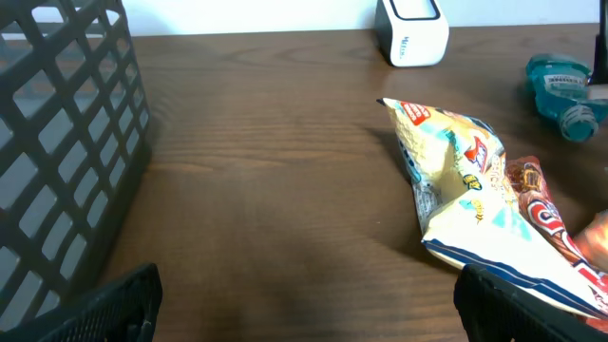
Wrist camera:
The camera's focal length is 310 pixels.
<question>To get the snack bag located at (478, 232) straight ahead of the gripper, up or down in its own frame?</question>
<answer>Down.</answer>
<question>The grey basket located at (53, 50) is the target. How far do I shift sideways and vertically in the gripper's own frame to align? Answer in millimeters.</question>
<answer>Left 130 millimeters, up 59 millimeters.</answer>
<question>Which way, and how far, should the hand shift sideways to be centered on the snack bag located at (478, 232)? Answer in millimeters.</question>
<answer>Right 103 millimeters.</answer>
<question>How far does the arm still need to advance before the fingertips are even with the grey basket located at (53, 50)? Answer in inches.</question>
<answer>~3.8 inches.</answer>
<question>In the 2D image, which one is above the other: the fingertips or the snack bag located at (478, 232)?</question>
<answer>The snack bag located at (478, 232).</answer>
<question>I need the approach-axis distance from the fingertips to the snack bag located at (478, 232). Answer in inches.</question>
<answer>~3.1 inches.</answer>
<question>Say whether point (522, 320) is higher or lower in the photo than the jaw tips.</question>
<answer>Lower.</answer>
